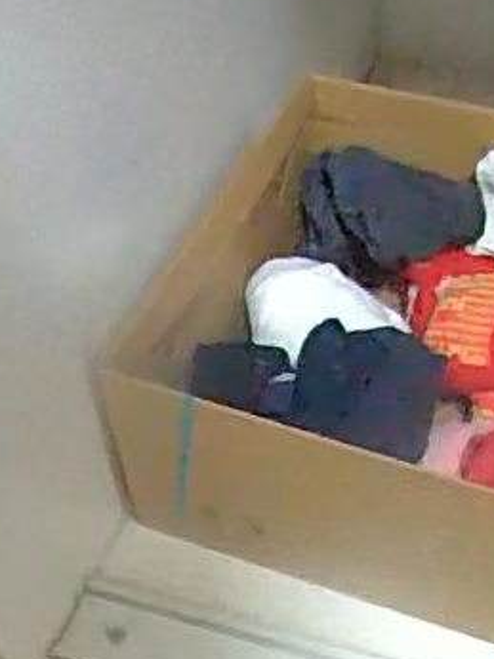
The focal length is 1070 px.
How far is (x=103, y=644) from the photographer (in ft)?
1.66

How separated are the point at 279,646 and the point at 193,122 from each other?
262 millimetres

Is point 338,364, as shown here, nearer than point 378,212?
Yes

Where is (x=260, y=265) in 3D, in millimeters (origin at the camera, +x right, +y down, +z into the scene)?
(8, -34, 594)

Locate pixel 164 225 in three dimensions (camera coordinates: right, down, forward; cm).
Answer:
(-4.3, -5.4, 58.4)

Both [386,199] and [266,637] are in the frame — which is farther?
[386,199]

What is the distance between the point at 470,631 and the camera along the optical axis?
1.628 ft

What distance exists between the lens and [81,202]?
0.57 m

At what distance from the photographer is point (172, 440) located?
0.50m

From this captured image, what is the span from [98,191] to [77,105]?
4.7cm

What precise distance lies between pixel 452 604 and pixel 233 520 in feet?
0.38

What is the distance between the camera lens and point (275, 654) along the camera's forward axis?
49.6 centimetres

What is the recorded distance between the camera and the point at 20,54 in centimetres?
51.7

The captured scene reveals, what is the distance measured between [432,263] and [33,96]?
0.767 ft

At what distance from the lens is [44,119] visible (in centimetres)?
54.2

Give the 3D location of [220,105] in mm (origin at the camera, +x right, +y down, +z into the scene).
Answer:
(-12, -109, 549)

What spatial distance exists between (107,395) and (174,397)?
34 mm

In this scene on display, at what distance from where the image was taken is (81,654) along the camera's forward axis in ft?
1.65

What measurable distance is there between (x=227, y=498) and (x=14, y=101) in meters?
0.21

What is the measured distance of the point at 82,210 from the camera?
57.4cm

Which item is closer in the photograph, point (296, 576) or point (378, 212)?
point (296, 576)
